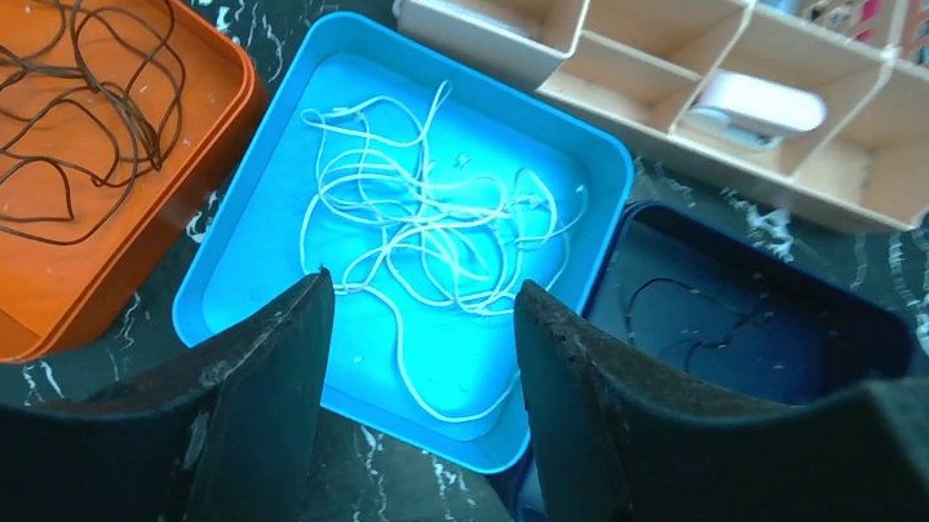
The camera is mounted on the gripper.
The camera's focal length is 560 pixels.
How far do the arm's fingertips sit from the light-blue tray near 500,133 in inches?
8.2 inches.

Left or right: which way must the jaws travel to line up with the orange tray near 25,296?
Left.

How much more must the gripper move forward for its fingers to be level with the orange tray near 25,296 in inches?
3.0 inches.

